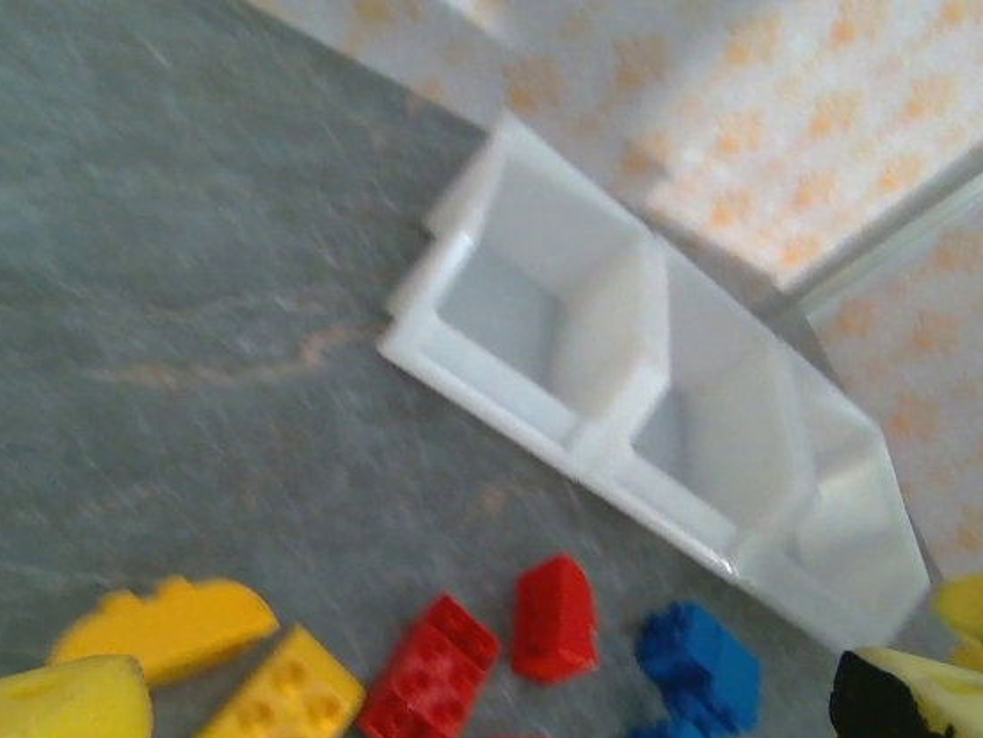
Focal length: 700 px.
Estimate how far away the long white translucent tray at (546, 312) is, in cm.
43.2
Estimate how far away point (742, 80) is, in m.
0.613
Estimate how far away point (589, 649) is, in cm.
29.4
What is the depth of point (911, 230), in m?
0.782
